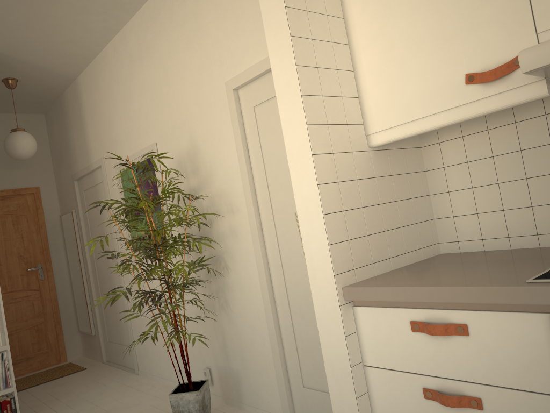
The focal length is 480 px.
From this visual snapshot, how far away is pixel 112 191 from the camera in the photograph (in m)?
4.35

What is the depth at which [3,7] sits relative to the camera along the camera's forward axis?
10.5 feet

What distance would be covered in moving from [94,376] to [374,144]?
4065 millimetres

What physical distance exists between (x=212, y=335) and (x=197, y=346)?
249 mm

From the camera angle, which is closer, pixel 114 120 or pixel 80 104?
pixel 114 120

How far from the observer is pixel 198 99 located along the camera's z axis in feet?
10.1

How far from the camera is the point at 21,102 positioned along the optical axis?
5.13m

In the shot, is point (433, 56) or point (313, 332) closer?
point (433, 56)

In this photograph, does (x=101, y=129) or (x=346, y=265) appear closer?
(x=346, y=265)

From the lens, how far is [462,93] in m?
1.40

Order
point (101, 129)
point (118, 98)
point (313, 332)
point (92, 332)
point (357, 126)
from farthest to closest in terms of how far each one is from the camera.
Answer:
point (92, 332)
point (101, 129)
point (118, 98)
point (313, 332)
point (357, 126)

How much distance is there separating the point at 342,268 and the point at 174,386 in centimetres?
282

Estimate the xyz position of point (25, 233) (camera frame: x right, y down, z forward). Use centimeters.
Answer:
(-282, 35, 538)

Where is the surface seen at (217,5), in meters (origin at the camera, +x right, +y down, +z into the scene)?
(-0.34, -1.17, 2.82)

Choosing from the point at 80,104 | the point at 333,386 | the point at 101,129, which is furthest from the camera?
the point at 80,104

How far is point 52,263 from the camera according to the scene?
18.0ft

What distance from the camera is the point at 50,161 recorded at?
18.5 feet

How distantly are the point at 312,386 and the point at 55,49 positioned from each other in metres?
3.36

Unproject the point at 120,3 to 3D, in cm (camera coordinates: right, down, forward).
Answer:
(-111, -143, 342)

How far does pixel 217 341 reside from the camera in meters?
3.25

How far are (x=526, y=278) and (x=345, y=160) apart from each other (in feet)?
2.18

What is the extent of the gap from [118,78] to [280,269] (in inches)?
91.5

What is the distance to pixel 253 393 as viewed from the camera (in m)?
2.99
